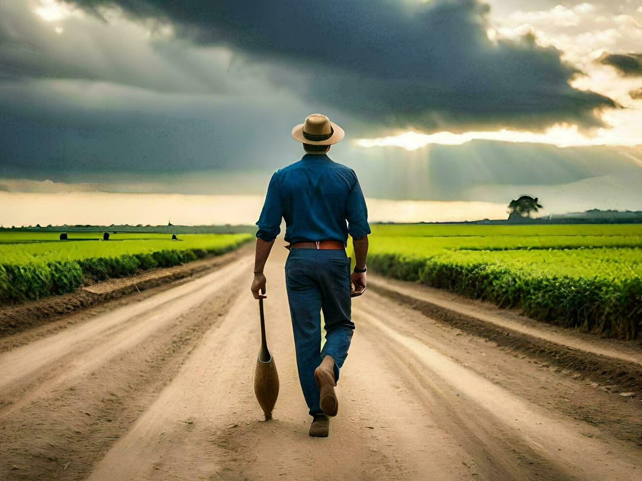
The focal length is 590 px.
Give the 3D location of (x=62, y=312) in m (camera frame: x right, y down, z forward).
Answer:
(-5.68, 1.59, 12.92)

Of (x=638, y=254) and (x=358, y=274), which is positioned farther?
(x=638, y=254)

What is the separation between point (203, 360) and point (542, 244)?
2412 cm

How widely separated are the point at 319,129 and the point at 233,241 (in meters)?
53.6

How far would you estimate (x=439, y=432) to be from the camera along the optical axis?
4847 mm

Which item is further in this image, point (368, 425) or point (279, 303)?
point (279, 303)

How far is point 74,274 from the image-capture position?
15542mm

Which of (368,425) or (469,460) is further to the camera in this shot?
(368,425)

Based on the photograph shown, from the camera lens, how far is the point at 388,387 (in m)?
6.32

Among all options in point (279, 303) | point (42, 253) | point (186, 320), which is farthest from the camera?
point (42, 253)

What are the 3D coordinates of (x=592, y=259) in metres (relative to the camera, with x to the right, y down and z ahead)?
(6.82, 0.49, 14.79)

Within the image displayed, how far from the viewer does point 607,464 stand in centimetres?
432

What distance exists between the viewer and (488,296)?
1397 cm

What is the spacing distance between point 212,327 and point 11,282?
201 inches

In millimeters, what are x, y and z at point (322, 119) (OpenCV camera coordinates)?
(12, -1032, 5016)

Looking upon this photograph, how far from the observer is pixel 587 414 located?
5.73 m

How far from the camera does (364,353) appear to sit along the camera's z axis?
830 cm

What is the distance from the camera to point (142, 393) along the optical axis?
21.0 ft

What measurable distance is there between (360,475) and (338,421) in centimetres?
121

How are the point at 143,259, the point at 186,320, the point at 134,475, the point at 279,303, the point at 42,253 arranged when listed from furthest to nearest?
the point at 143,259 > the point at 42,253 > the point at 279,303 > the point at 186,320 > the point at 134,475

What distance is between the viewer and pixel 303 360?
4.92 meters

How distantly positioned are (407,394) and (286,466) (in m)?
2.26

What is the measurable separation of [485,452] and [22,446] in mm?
3597
